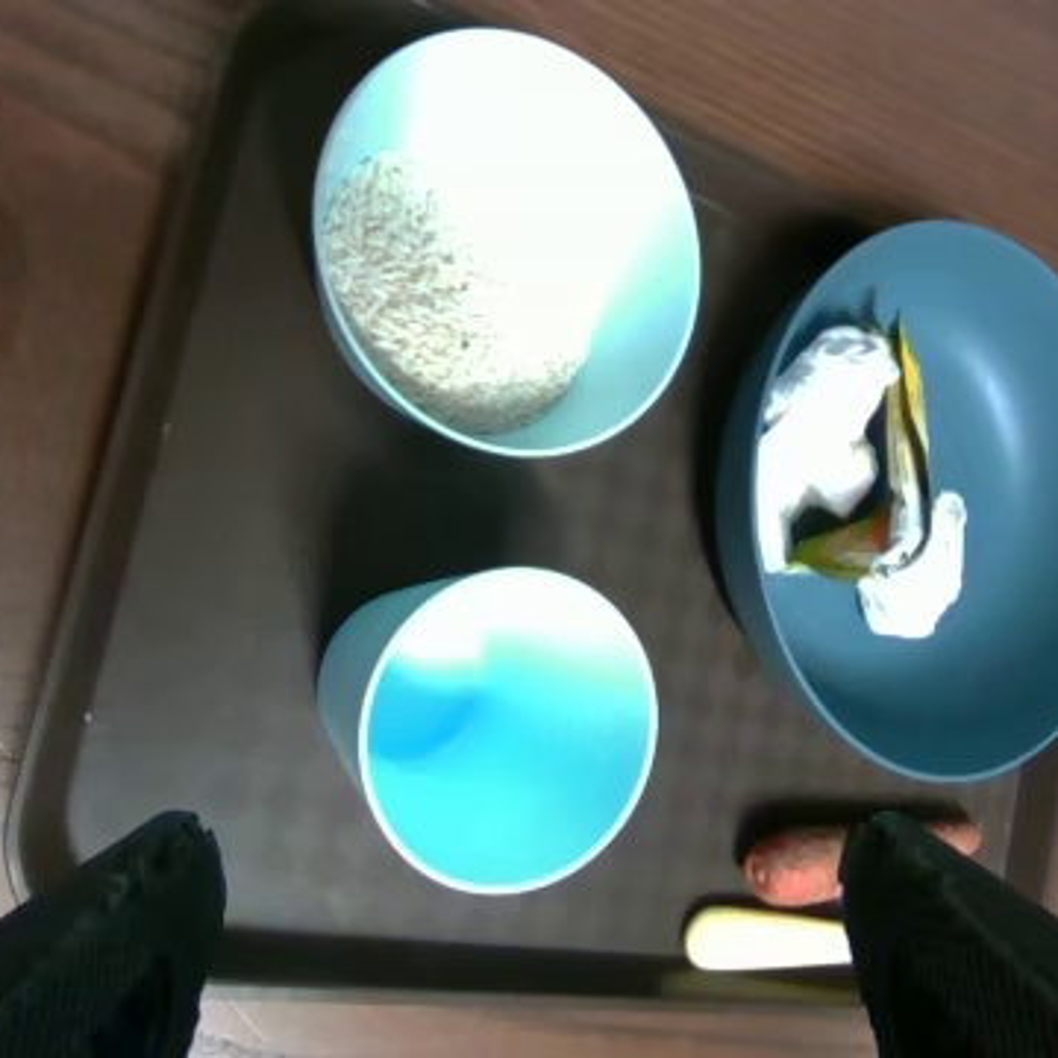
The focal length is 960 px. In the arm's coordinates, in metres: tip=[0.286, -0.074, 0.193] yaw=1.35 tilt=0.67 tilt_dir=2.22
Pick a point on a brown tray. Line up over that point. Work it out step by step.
Brown tray: pixel (289, 504)
Where the gripper would land: (204, 671)
Gap right in the picture ≈ 0.024 m
Gap up in the picture ≈ 0.049 m
Picture right, in the arm's axes = (cos(yaw), sin(yaw)) = (cos(1.35), sin(1.35)) = (0.219, 0.976)
Picture up, in the arm's axes = (-sin(yaw), cos(yaw)) = (-0.976, 0.219)
Move = gap right × picture right + gap up × picture up = 0.024 × (0.219, 0.976) + 0.049 × (-0.976, 0.219) = (-0.043, 0.034) m
Target = tip + move = (0.286, -0.074) + (-0.043, 0.034) = (0.243, -0.040) m
Length of the move = √((-0.043)² + 0.034²) = 0.055 m
Lined up before the move (within 0.02 m)? 0.055 ≥ 0.02, so no
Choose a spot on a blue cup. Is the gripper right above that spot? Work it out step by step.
Blue cup: pixel (483, 674)
Where the gripper would land: (204, 671)
Gap right in the picture ≈ 0.084 m
Gap up in the picture ≈ -0.003 m
Picture right, in the arm's axes = (cos(yaw), sin(yaw)) = (cos(1.35), sin(1.35)) = (0.219, 0.976)
Picture up, in the arm's axes = (-sin(yaw), cos(yaw)) = (-0.976, 0.219)
Move = gap right × picture right + gap up × picture up = 0.084 × (0.219, 0.976) + (-0.003) × (-0.976, 0.219) = (0.021, 0.081) m
Target = tip + move = (0.286, -0.074) + (0.021, 0.081) = (0.307, 0.007) m
Length of the move = √(0.021² + 0.081²) = 0.084 m
Lined up (within 0.02 m)? 0.084 ≥ 0.02, so no
